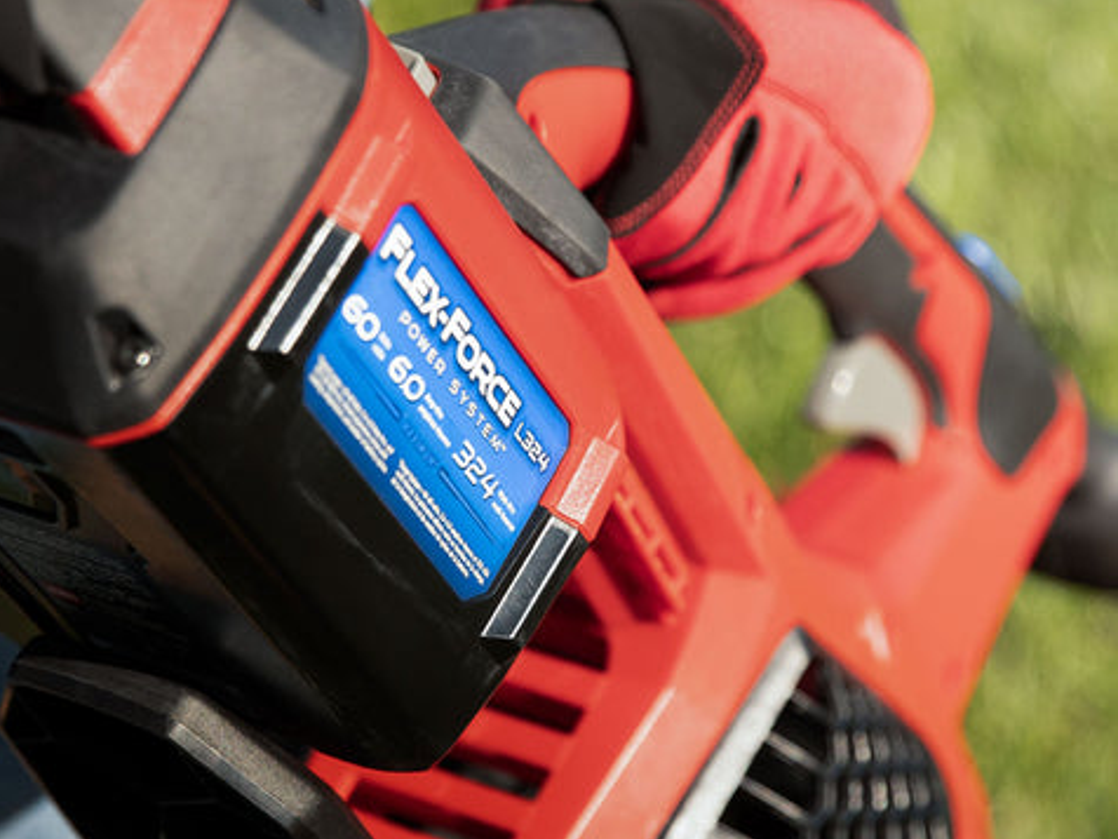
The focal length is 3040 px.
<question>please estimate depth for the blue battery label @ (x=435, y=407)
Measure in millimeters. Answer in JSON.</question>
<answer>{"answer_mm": 636}</answer>
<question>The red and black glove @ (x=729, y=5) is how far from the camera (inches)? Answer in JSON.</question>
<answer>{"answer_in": 29.6}</answer>
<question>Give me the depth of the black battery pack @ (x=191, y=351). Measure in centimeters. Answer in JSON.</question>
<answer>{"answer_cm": 59.8}</answer>
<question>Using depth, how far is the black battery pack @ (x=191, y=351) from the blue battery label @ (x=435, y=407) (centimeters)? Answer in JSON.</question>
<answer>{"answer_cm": 6.4}</answer>
